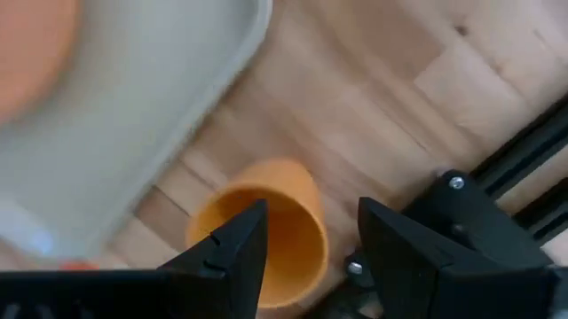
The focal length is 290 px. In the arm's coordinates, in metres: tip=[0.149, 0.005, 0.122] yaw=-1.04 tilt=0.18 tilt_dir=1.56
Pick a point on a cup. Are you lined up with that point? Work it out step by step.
Cup: at (277, 181)
Spot straight below the gripper: (328, 140)
Error right in the image ≈ -0.030 m
Error up in the image ≈ -0.015 m
Image right, in the arm's axes = (cos(yaw), sin(yaw)) = (cos(-1.04), sin(-1.04)) = (0.506, -0.862)
Image up, in the arm's axes = (-sin(yaw), cos(yaw)) = (0.862, 0.506)
Move = error right × image right + error up × image up = -0.030 × (0.506, -0.862) + (-0.015) × (0.862, 0.506) = (-0.028, 0.018) m
New position = tip + move = (0.149, 0.005) + (-0.028, 0.018) = (0.121, 0.023) m
Length of the move = √((-0.028)² + 0.018²) = 0.033 m
Lined up (within 0.02 m)? 0.033 ≥ 0.02, so no
